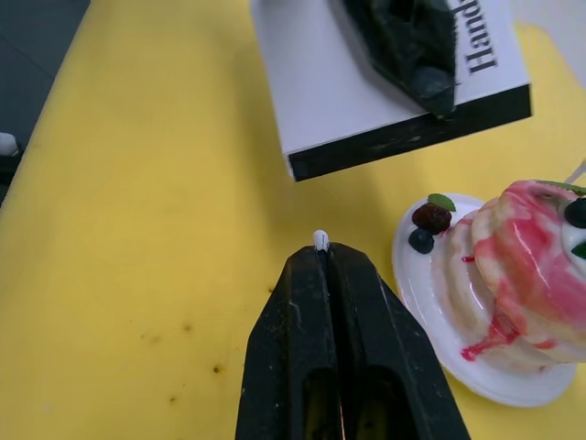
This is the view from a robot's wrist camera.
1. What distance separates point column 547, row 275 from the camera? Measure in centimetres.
approx. 14.4 cm
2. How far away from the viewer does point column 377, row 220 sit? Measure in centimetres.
approx. 21.3 cm
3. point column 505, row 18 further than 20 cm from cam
no
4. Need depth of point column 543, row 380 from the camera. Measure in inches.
approx. 7.1 in
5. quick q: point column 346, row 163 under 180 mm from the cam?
yes
